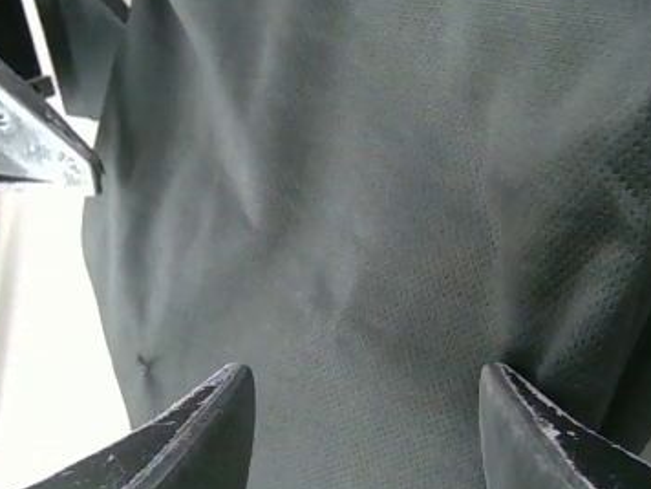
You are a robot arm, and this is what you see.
<question>What left-right shift would put the TCP in line with the black fabric at pixel (426, 138), in cm? Tell me briefly.</question>
<answer>1.3 centimeters to the right, approximately.</answer>
<question>how far in front of the tool tip is the black fabric at pixel (426, 138), along the approach
In cm, please. Tell me briefly.</question>
<answer>About 4.3 centimeters.</answer>
